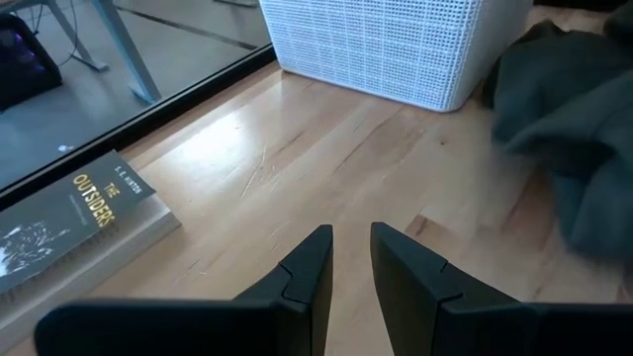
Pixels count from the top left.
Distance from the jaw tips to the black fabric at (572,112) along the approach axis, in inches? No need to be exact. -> ~5 inches.
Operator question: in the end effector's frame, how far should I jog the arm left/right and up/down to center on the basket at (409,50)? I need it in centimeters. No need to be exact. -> Shift 8 centimeters right and 7 centimeters up.
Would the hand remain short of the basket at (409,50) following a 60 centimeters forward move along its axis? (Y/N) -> N.
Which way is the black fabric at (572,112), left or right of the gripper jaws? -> Right.
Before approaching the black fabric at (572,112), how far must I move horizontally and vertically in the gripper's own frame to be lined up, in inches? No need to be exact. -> Right: 6 inches; up: 1 inch.
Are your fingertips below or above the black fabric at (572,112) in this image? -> The fingertips appear below the black fabric at (572,112) in the image.
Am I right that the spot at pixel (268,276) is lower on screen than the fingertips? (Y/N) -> Y.
